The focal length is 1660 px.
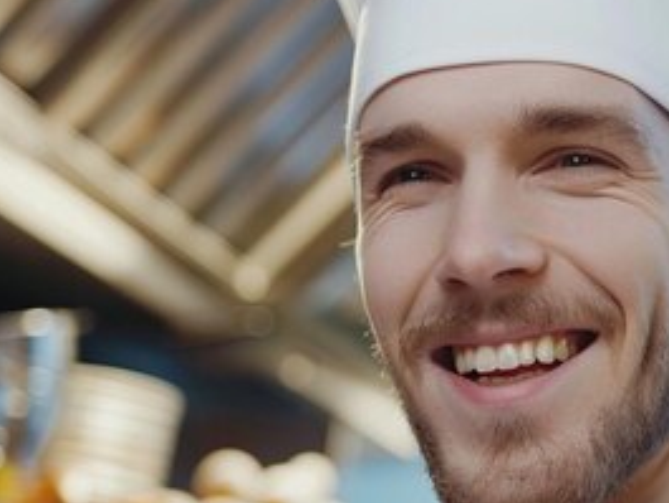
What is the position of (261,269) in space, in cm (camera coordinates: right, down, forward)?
(-12, 3, 274)

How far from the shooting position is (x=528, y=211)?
3.46 ft

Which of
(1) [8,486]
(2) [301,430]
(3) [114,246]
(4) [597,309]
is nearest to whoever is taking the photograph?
(4) [597,309]

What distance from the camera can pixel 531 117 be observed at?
3.49 ft

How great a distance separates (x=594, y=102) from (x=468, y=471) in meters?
0.25

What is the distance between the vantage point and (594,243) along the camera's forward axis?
104cm

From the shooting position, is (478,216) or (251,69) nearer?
(478,216)

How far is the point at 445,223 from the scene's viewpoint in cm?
107

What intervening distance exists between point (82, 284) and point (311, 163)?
41 centimetres

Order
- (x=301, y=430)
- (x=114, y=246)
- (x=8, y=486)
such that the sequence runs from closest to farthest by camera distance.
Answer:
1. (x=8, y=486)
2. (x=114, y=246)
3. (x=301, y=430)

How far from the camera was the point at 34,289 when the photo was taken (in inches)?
103

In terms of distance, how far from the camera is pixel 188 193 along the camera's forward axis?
8.35 ft

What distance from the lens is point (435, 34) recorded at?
3.69 feet

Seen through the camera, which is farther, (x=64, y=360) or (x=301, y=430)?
(x=301, y=430)

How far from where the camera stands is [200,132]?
8.10 feet

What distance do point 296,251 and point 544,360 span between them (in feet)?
5.55

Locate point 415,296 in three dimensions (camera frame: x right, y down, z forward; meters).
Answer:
(0.05, 0.03, 1.09)

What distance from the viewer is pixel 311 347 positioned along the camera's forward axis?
9.52ft

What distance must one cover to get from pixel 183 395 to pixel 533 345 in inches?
78.7

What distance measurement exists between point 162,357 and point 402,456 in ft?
2.14

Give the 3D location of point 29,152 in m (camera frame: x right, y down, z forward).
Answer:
(-0.41, -0.13, 2.28)

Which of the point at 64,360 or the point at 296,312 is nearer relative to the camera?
the point at 64,360

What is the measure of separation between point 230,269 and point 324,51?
17.3 inches
